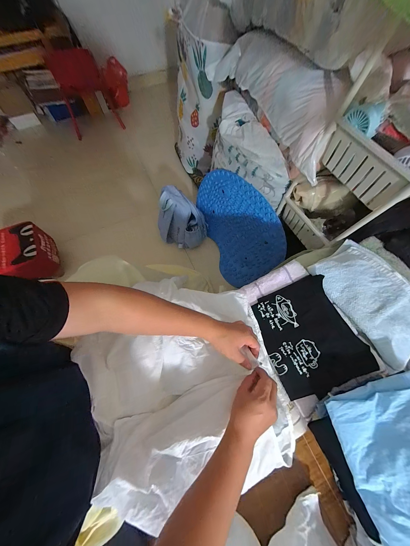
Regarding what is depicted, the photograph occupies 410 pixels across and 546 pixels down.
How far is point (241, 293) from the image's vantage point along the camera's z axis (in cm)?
49.8

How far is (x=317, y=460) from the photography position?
1.436 ft

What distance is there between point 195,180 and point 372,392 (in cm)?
142.5

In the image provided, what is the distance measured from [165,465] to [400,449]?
0.437 meters

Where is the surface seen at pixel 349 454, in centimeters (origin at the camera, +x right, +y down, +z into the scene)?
(26.9, 33.8, 35.0)

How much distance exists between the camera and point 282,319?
0.497 metres

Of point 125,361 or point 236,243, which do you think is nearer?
point 125,361

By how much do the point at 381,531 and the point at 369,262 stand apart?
52.2 cm

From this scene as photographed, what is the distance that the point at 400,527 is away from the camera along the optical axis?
0.300m

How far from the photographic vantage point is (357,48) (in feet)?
1.367

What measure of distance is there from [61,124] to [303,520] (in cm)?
282.0

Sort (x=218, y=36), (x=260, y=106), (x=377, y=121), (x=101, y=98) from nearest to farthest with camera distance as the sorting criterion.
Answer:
(x=377, y=121) → (x=260, y=106) → (x=218, y=36) → (x=101, y=98)

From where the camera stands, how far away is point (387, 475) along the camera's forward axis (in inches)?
12.85

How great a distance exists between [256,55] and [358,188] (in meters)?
0.569

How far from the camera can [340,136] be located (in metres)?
0.499

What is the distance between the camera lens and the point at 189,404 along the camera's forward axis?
408 mm

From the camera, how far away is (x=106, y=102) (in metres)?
1.603

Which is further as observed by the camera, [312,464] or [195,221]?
[195,221]

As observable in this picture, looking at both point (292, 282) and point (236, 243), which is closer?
point (292, 282)

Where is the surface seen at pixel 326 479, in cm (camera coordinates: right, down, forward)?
(27.2, 46.3, 42.3)

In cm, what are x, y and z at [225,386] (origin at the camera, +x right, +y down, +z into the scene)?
(4.4, 24.0, 40.0)

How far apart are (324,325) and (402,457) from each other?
24.5 cm

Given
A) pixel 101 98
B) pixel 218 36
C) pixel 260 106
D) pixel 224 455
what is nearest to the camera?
pixel 224 455
